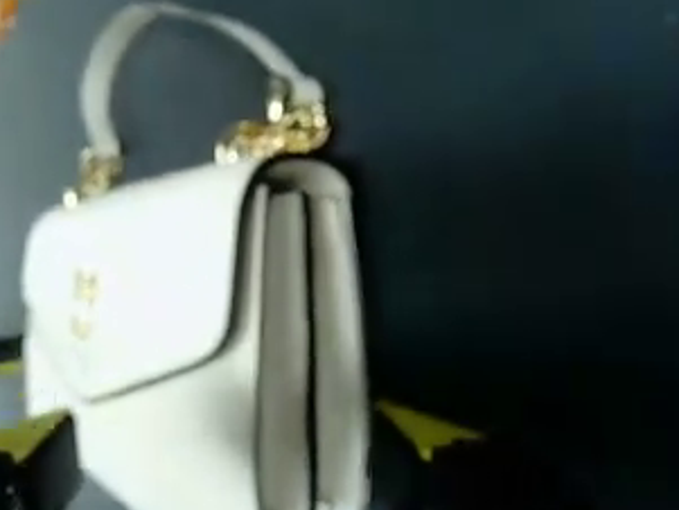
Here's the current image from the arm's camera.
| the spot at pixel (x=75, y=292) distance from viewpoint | 18.1 cm |
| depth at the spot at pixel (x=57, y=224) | 19.9 cm |
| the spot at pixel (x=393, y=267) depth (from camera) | 15.5 cm |
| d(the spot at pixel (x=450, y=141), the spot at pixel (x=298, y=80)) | 5.7 cm |
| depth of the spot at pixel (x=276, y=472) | 13.6 cm |
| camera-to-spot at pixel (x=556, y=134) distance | 11.9 cm |
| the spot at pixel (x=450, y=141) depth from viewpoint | 13.9 cm |
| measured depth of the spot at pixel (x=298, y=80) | 15.8 cm |
